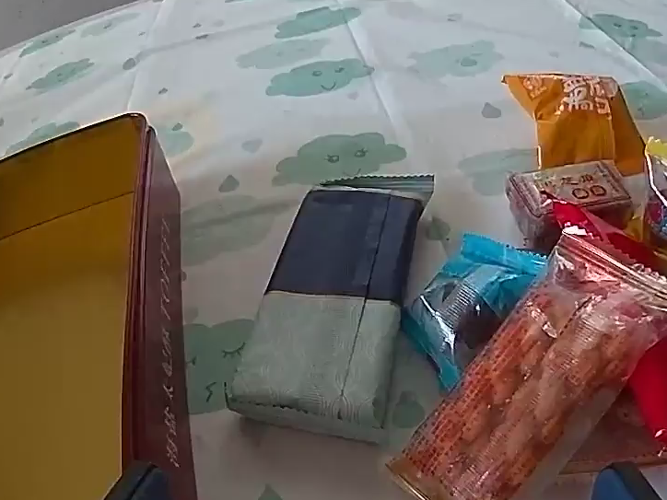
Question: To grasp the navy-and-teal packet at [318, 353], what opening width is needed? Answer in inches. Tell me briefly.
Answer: Something like 2.1 inches.

